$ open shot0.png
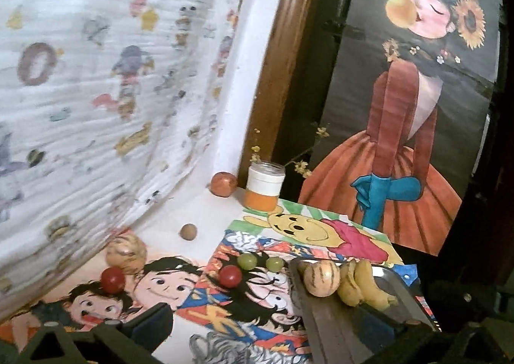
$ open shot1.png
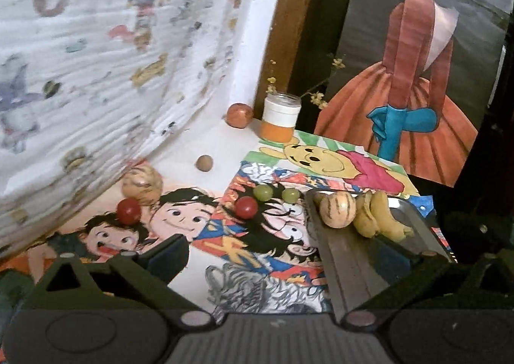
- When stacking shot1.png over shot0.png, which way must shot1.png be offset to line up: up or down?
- down
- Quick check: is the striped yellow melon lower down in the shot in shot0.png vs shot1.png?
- yes
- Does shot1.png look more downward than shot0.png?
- yes
